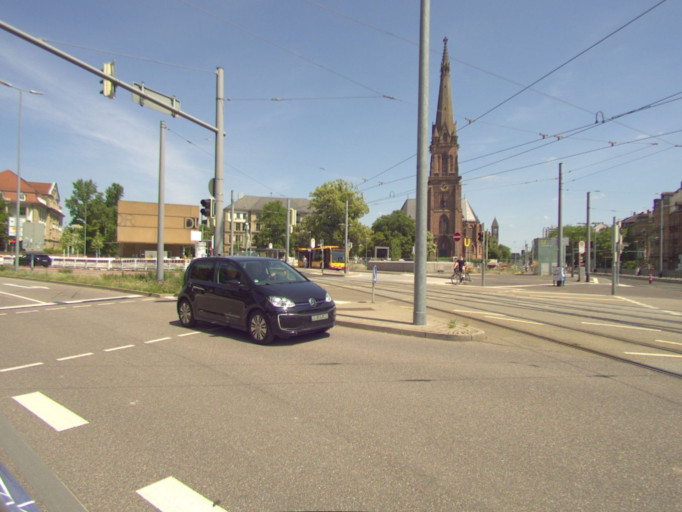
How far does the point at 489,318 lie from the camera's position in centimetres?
1046

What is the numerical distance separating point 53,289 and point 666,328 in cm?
2053

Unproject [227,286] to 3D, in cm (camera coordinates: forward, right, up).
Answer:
(767, -206, -55)

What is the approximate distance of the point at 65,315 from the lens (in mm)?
10353

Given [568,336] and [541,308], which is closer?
[568,336]

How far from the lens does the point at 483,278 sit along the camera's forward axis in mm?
24770

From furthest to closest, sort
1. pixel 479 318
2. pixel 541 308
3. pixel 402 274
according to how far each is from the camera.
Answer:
pixel 402 274 > pixel 541 308 > pixel 479 318

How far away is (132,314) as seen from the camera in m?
10.5

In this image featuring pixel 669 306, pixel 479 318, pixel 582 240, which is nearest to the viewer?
pixel 479 318

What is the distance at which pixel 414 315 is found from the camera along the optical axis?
971 centimetres

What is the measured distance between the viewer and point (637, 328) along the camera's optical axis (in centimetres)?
908

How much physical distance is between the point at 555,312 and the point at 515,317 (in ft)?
8.73

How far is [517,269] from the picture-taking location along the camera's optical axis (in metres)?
60.7

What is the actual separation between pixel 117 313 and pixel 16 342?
3.59m

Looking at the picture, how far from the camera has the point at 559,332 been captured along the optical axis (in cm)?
861

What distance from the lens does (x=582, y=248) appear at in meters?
41.1

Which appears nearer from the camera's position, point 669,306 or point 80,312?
point 80,312

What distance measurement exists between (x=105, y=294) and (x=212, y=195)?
5.97 meters

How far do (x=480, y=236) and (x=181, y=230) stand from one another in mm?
38518

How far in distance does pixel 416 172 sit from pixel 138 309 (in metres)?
8.24

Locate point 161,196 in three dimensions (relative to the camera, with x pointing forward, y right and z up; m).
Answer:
(18.48, -7.89, 2.54)

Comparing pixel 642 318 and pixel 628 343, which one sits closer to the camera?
pixel 628 343

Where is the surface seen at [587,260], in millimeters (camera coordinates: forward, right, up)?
(35787, 20326, -322)
